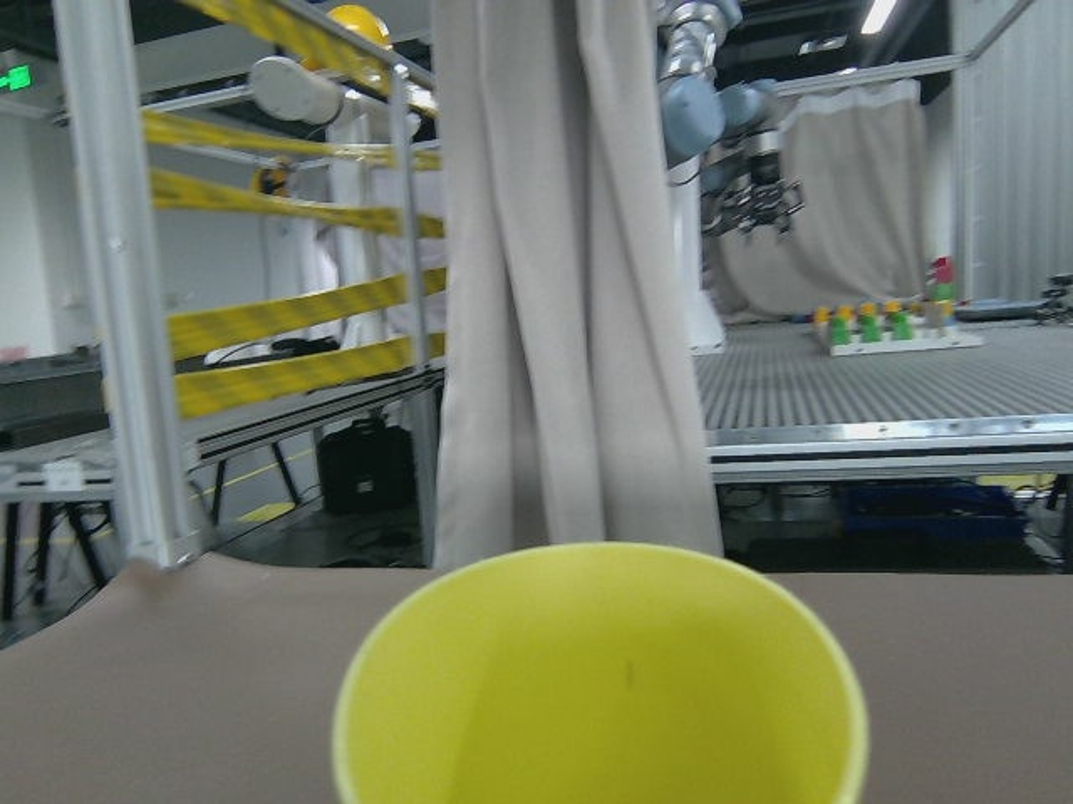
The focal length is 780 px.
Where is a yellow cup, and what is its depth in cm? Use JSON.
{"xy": [609, 670], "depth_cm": 15.6}
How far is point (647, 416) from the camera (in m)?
0.730
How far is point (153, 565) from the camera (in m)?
0.771
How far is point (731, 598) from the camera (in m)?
0.140
